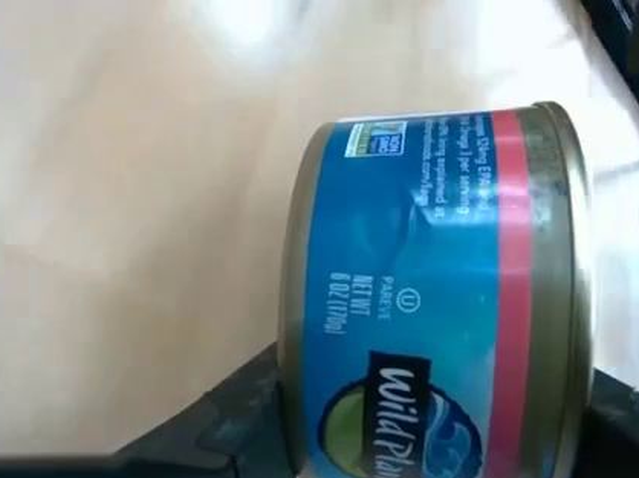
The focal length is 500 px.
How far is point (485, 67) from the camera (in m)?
0.26
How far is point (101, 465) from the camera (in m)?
0.04
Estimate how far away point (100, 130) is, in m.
0.11
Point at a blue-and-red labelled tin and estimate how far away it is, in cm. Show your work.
Location: (436, 312)
Opposite edges: (282, 316), (590, 316)
Span in the image = 590 - 282 = 308 px
Physical span ~ 4.9 cm
Distance from the camera = focal length * physical span / span in the image = 500 * 4.9 / 308 = 8.0 cm
